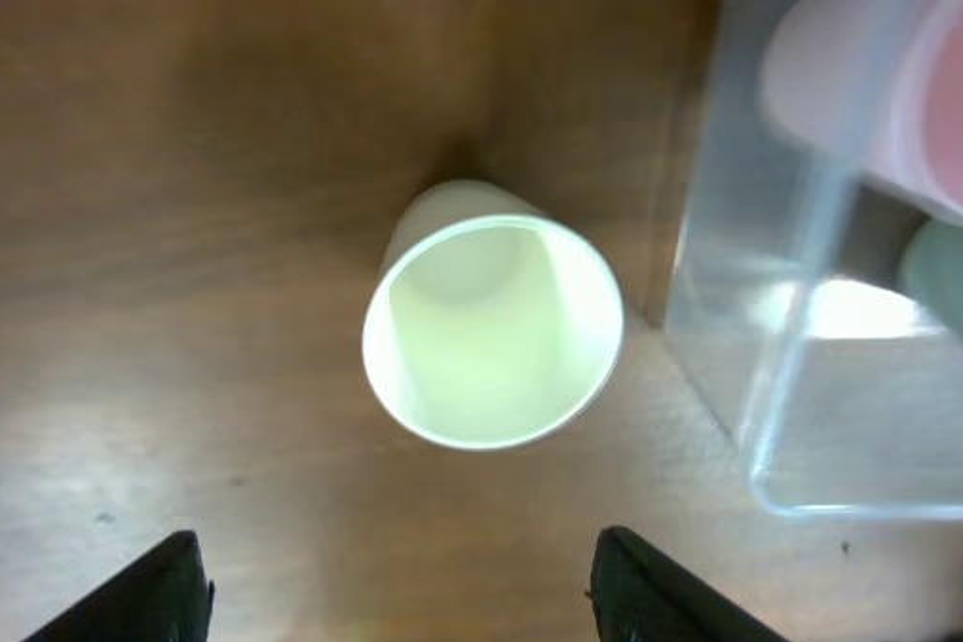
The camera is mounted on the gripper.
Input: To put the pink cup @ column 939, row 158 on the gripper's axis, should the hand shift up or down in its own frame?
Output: It's up.
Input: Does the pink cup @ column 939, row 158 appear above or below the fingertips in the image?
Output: In the image, the pink cup @ column 939, row 158 is above the fingertips.
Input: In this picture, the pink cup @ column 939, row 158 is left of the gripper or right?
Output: Right, that's it.
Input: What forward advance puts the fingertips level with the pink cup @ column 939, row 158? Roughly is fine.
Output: About 0.09 m.
